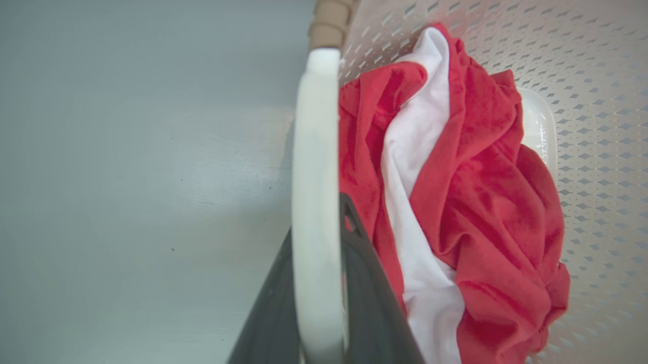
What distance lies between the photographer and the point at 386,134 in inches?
5.21

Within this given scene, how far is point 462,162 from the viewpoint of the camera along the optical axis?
0.142m

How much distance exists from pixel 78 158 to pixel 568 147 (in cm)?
42.9

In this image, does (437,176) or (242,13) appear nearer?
(437,176)

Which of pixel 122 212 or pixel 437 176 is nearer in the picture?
pixel 437 176

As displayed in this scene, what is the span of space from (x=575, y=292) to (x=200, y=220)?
1.071 ft

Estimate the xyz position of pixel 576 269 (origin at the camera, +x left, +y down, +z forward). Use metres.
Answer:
(-0.229, 0.070, 0.216)

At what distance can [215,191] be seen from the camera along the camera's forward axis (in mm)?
204

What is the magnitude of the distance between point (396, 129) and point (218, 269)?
17.5 centimetres

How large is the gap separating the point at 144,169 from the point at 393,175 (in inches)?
7.64

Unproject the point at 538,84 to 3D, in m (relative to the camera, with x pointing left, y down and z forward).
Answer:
(-0.183, -0.094, 0.206)

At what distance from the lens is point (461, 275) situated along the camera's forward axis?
0.418 ft

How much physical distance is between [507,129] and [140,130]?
0.264 meters

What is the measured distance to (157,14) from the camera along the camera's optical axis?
0.193 m

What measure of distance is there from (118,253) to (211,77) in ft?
0.528

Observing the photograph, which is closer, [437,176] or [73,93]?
[437,176]

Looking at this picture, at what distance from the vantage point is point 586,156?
214mm

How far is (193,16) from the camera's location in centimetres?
19.9

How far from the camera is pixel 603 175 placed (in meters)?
0.205

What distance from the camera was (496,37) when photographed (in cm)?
16.0

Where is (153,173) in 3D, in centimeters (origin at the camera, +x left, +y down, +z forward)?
(13.9, -1.7, 19.7)
